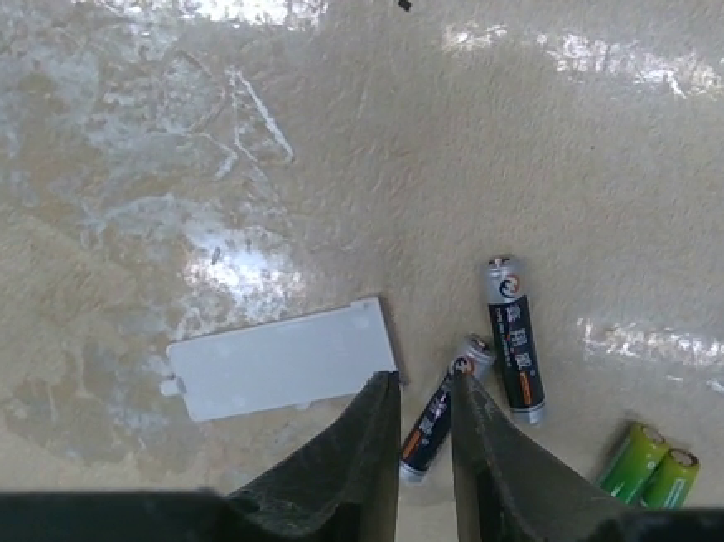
In camera coordinates, the spot at pixel (468, 236) has a depth of 16 centimetres.
Looking through the camera, the spot at pixel (83, 116) is about 17 centimetres away.
As far as I can tell, the spot at pixel (0, 350) is 19 centimetres from the camera.
In this image, the depth of the spot at pixel (340, 5) is roughly 15 centimetres.
The camera sees the spot at pixel (598, 282) at a depth of 16 centimetres.
The z-distance from the camera to the spot at pixel (294, 20) is 16 centimetres.
The distance from the spot at pixel (598, 282) to the spot at pixel (294, 20) is 10 centimetres.
Looking through the camera, the spot at pixel (673, 418) is about 16 centimetres away.
